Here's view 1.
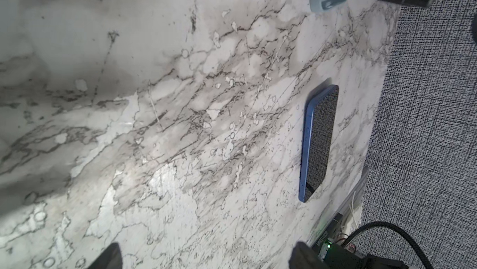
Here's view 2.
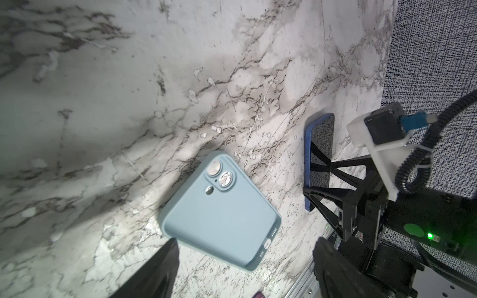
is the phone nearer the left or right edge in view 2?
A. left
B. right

B

